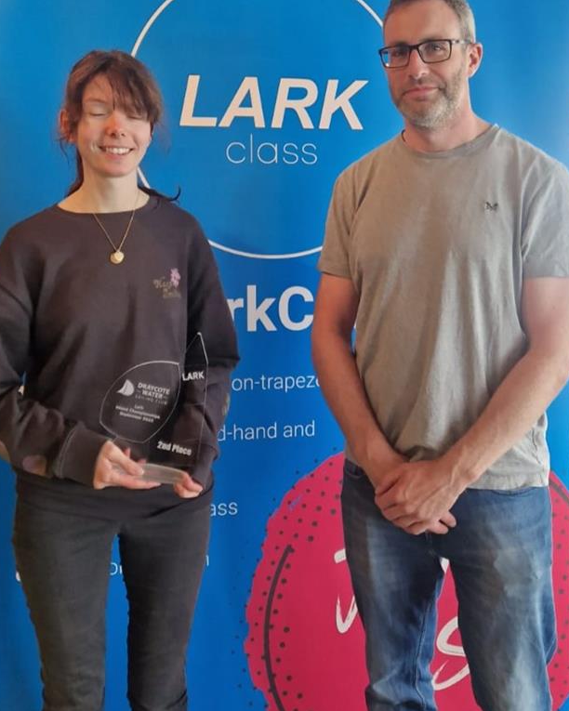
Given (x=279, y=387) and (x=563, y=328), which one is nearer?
(x=563, y=328)

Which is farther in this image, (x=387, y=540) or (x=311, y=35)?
(x=311, y=35)

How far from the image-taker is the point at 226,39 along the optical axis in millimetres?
1877

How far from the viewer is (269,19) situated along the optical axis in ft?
6.22

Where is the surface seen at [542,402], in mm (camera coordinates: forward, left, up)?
(1486, -455, -84)

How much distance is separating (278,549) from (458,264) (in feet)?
2.90

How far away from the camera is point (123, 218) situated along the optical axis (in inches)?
61.3

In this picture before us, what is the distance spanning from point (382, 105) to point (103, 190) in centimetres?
76

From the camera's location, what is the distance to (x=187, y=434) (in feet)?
5.08

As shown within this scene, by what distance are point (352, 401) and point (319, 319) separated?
0.20 meters

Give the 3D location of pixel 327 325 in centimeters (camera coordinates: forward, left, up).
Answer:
(167, -9, 6)

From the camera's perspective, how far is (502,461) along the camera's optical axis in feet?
5.02

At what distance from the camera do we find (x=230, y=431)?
1966mm

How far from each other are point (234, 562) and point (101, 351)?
74cm

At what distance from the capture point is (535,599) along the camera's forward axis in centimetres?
152

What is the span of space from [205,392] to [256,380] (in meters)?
0.40

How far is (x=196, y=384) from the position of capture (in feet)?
5.19

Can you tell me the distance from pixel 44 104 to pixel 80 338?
2.03 ft

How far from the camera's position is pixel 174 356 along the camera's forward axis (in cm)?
157

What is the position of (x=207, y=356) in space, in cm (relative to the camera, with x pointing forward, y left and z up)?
(164, 15, 0)

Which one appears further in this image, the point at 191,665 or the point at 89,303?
the point at 191,665
